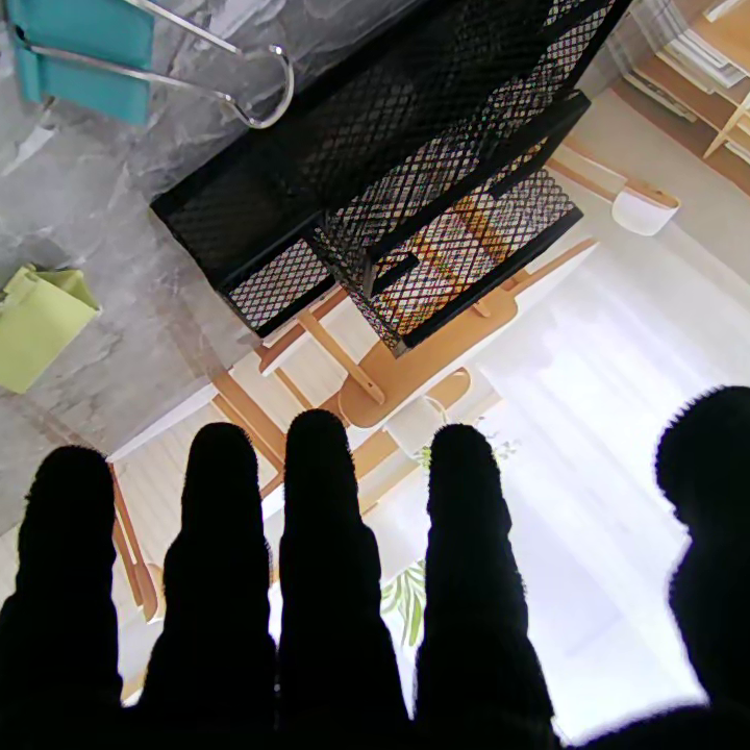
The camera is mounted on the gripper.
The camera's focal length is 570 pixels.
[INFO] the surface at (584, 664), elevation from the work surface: 347 mm
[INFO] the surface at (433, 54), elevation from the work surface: 15 mm
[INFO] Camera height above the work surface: 112 mm
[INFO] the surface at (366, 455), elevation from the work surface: 135 mm
